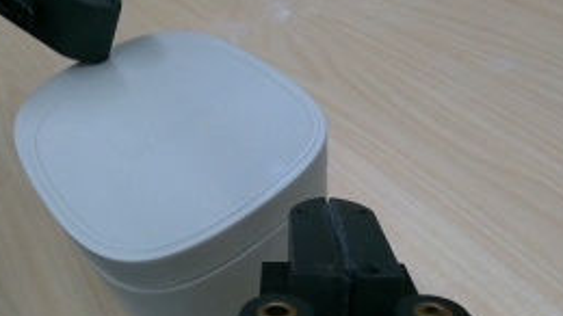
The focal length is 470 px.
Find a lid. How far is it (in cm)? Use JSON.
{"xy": [167, 135], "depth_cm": 12.7}
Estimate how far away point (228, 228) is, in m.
0.109
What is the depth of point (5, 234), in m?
0.255
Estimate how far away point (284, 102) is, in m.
0.131
